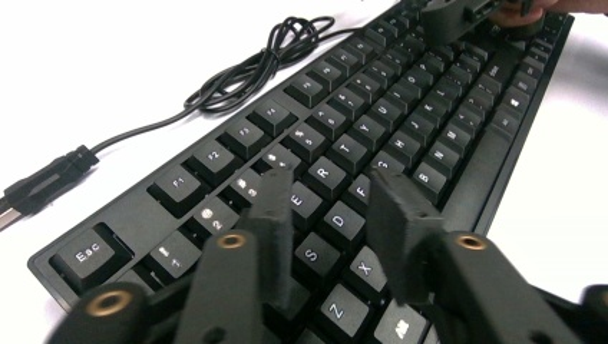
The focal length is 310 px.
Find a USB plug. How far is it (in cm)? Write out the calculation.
Pixel: (32, 192)
Edge pixels: (36, 172), (52, 199)
Size in pixels = sqrt((52 - 36)**2 + (199 - 172)**2) = 31 px
Physical size ~ 1.3 cm
Depth = focal length * physical size / size in pixels = 310 * 1.3 / 31 = 13.0 cm
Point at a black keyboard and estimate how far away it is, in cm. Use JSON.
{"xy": [402, 105], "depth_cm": 17.7}
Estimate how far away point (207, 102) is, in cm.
16.9
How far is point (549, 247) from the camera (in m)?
0.158
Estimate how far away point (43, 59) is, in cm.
18.2
